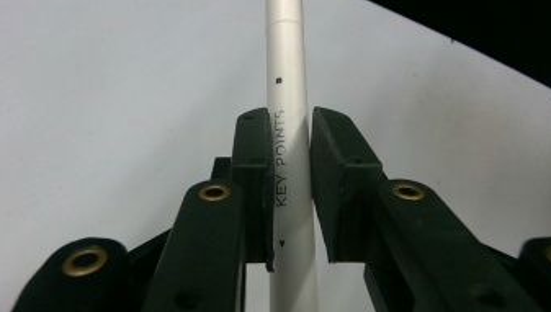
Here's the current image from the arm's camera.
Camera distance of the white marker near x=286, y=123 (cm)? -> The white marker near x=286, y=123 sits about 9.8cm away.
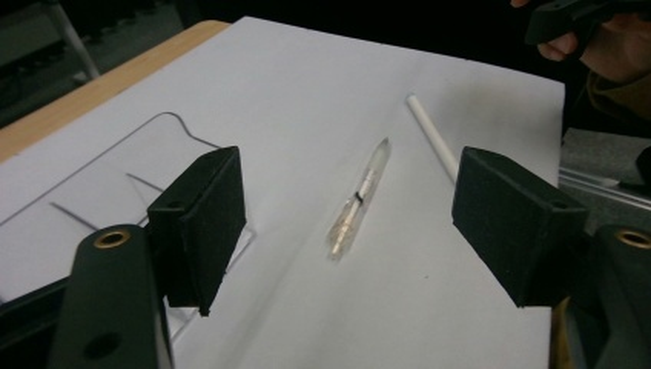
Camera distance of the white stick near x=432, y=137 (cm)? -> The white stick near x=432, y=137 sits about 34.3cm away.
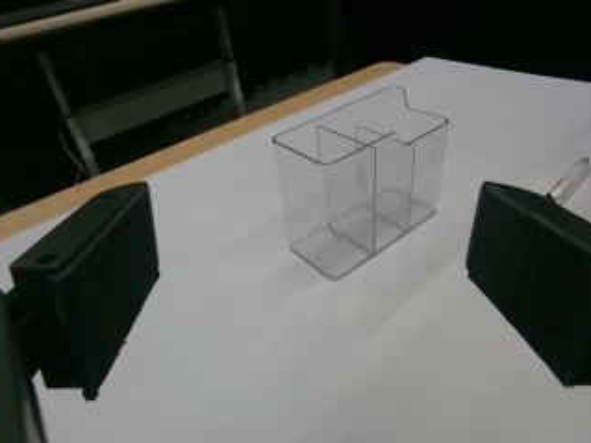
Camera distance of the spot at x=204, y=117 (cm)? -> The spot at x=204, y=117 sits about 239.9cm away.
